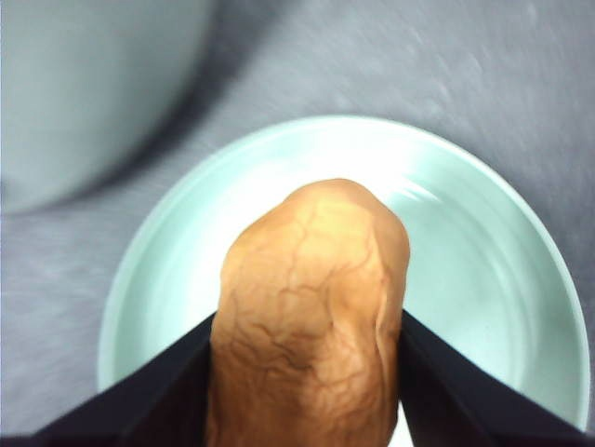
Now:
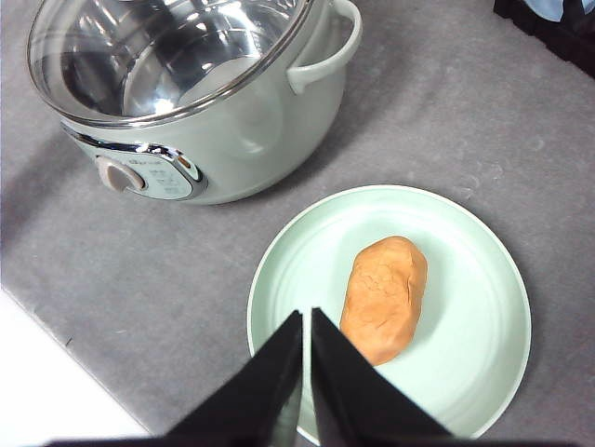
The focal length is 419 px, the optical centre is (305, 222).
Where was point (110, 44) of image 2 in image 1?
out of view
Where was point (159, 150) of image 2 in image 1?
out of view
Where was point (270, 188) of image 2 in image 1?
[130, 163]
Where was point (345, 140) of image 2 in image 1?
[233, 65]
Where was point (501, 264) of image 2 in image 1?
[513, 215]
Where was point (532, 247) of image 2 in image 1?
[550, 176]
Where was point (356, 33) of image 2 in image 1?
out of view
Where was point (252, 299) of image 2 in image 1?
[109, 359]
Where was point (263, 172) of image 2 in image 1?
[90, 138]
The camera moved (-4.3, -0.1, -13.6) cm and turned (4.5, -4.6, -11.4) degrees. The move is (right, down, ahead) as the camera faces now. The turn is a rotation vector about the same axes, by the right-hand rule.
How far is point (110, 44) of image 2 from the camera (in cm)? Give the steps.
Match in image 1: out of view, so can't triangulate
Estimated depth ≈ 40.9 cm
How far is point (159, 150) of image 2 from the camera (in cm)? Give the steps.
Match in image 1: out of view, so can't triangulate
Estimated depth ≈ 29.8 cm
